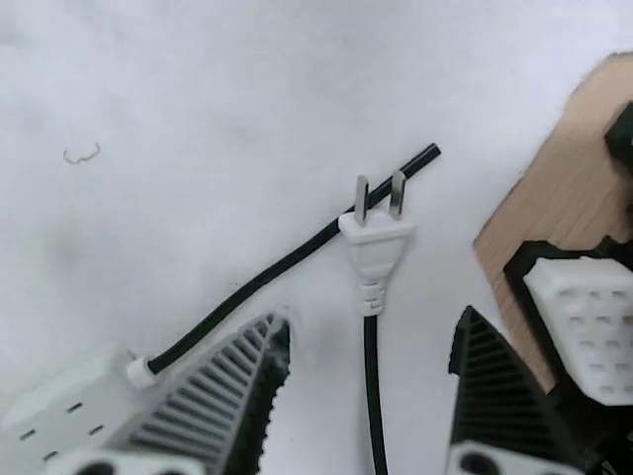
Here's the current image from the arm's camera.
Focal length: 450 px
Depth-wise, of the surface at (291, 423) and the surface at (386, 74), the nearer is the surface at (386, 74).
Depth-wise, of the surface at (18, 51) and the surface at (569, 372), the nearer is the surface at (18, 51).
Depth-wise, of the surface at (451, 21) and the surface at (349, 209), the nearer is the surface at (451, 21).
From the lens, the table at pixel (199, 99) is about fourteen centimetres away.
